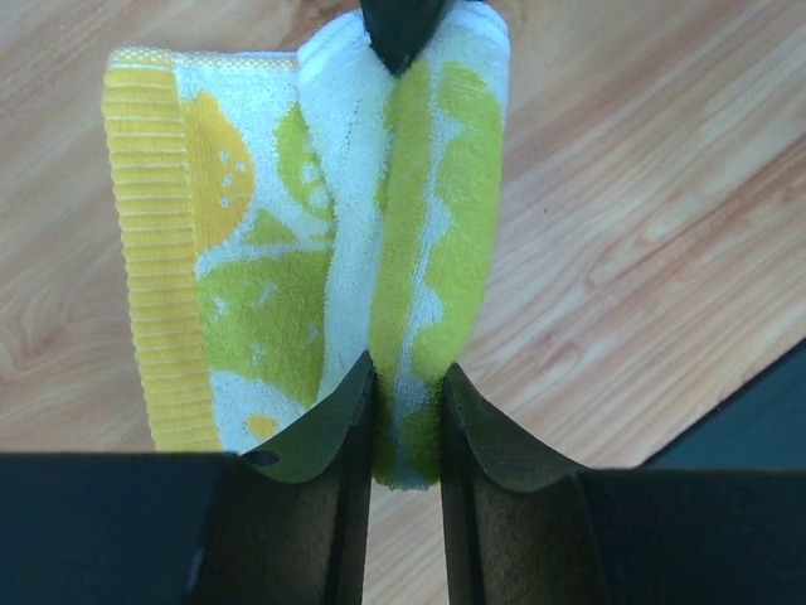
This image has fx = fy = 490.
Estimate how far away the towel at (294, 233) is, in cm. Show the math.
True span ≈ 10.6 cm
Edge pixels: (120, 219), (492, 249)
Span in the image = √((492 - 120)² + (249 - 219)²) = 373 px
Depth = focal length × true span / span in the image = 490 × 10.6 / 373 = 13.9 cm
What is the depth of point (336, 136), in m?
0.14
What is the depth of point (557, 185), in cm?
17.1
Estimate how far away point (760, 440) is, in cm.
19.5
